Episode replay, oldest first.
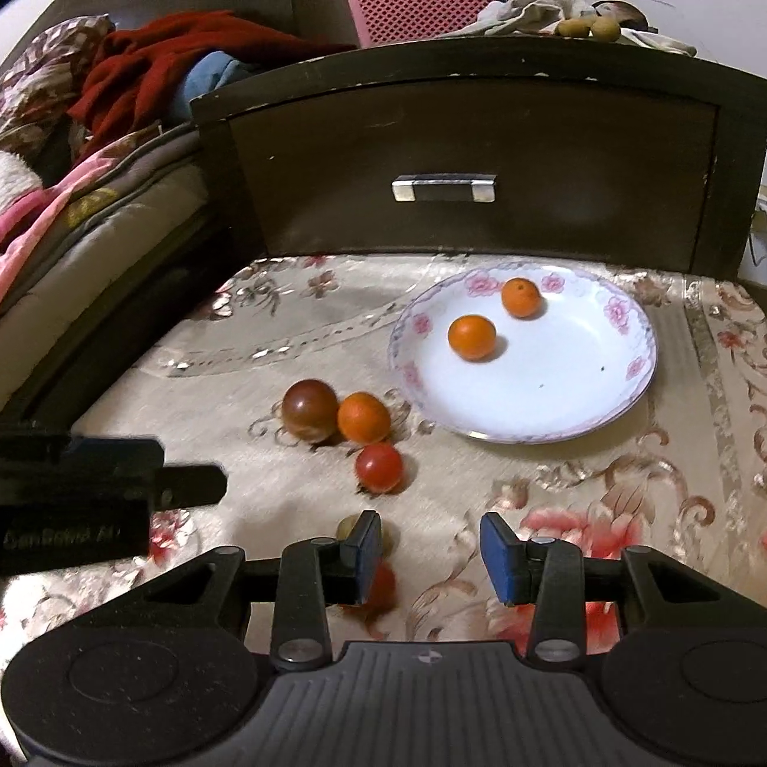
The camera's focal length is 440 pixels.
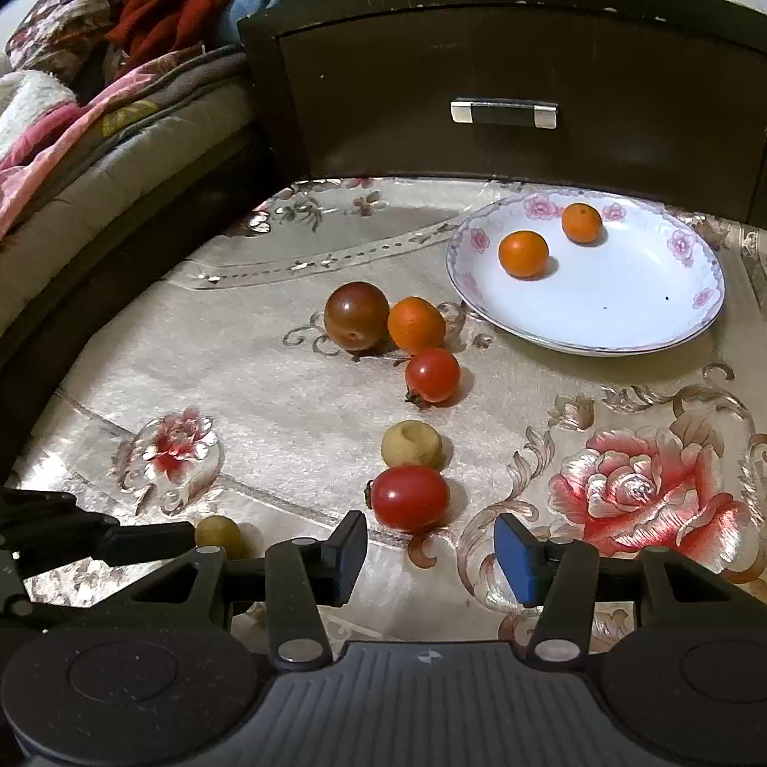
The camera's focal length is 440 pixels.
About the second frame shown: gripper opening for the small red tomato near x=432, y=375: 1 inch.
